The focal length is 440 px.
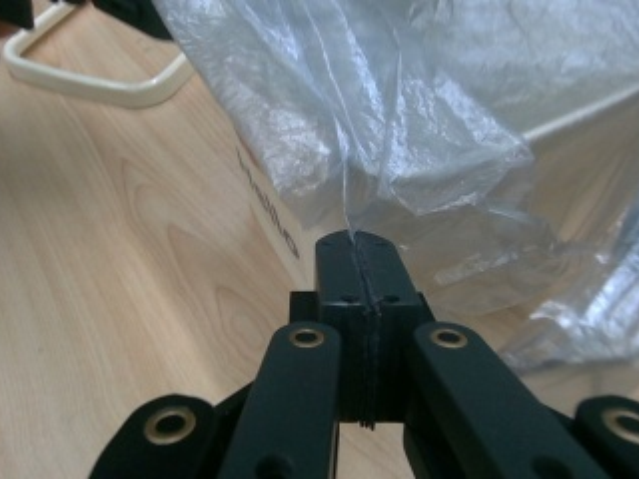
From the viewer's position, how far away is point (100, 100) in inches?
13.22

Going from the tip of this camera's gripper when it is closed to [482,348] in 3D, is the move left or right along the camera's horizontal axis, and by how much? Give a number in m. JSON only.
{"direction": "right", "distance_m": 0.019}

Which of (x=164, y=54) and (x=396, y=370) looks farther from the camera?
(x=164, y=54)

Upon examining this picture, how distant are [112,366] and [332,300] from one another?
7.36 inches

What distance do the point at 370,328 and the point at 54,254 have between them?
0.249 m

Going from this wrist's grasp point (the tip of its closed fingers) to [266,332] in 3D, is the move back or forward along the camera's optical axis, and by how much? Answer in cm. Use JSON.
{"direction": "forward", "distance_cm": 11.9}

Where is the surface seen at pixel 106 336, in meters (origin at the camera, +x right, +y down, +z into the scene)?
(-0.115, 0.052, 0.231)

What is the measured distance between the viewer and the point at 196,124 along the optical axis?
12.68 inches

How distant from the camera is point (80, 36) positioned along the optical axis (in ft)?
1.262

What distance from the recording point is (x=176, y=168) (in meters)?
0.298

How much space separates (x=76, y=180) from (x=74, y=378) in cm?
14.0

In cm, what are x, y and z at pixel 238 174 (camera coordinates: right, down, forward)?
(-5.5, -4.4, 29.4)

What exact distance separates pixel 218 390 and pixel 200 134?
187 mm

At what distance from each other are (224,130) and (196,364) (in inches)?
6.84

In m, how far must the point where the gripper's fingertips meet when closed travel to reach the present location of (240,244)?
0.160

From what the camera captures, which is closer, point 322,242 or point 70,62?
point 322,242

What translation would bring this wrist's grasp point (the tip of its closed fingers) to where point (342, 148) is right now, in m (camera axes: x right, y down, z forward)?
(-0.001, -0.031, 0.004)

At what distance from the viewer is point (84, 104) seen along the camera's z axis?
336mm

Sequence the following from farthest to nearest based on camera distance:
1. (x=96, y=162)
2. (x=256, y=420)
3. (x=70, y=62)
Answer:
(x=70, y=62), (x=96, y=162), (x=256, y=420)

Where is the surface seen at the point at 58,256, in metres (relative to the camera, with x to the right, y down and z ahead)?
(-0.158, 0.010, 0.259)

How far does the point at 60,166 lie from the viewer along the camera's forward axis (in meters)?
0.300

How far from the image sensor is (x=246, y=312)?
23.8 cm

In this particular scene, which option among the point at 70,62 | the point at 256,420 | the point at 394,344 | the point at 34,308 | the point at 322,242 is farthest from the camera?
the point at 70,62

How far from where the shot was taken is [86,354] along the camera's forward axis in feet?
0.741

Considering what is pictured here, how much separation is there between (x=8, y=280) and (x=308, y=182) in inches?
8.88

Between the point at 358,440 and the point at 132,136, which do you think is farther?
the point at 132,136

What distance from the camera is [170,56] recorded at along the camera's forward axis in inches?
14.44
